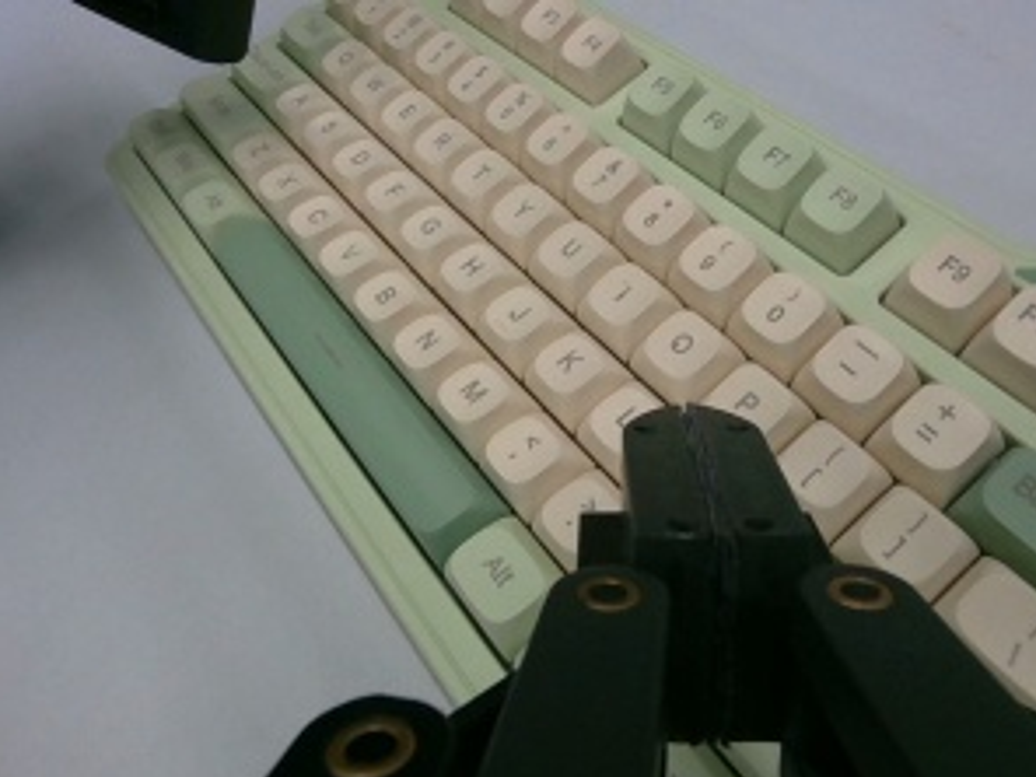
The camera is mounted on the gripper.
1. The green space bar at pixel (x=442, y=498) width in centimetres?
1.7
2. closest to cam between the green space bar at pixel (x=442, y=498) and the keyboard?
green space bar
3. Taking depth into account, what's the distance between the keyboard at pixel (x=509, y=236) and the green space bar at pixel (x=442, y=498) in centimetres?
6.7
